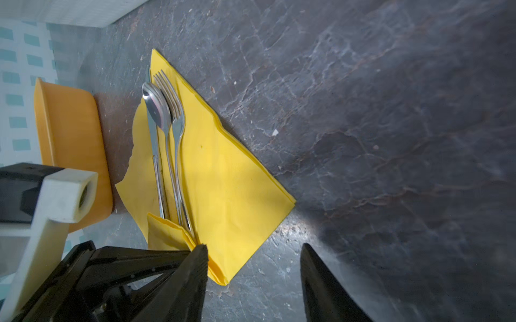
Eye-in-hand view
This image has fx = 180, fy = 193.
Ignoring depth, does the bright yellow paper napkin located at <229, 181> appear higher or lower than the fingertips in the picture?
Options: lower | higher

higher

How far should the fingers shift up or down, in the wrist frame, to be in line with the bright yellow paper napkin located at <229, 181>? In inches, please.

Up: 0.3 inches

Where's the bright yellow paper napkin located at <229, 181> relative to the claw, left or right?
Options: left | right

left

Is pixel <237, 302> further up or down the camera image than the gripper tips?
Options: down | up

down

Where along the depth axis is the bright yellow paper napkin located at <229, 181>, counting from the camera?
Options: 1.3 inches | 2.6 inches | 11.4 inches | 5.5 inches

5.5 inches

